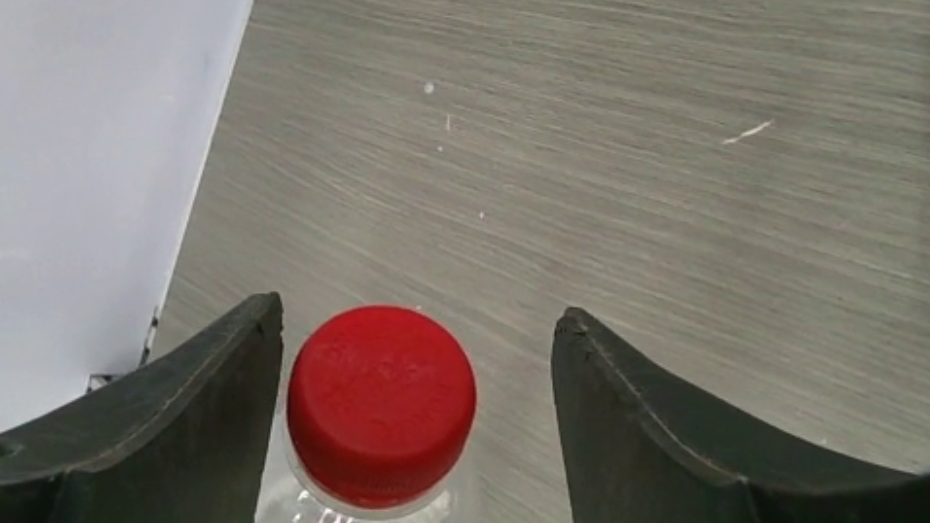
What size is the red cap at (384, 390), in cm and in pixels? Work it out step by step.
Real size ≈ 3.3 cm
Endpoints: (342, 498), (415, 313)
Size in the image = √((415 - 342)² + (498 - 313)²) = 199 px
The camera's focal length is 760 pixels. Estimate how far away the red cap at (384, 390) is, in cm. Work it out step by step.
Depth = focal length × real size / size in the image = 760 × 3.3 / 199 = 12.6 cm
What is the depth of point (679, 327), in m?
0.38
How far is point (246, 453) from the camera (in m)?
0.12
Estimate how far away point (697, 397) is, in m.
0.10
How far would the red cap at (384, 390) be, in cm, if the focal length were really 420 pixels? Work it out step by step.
Depth = focal length × real size / size in the image = 420 × 3.3 / 199 = 7.0 cm
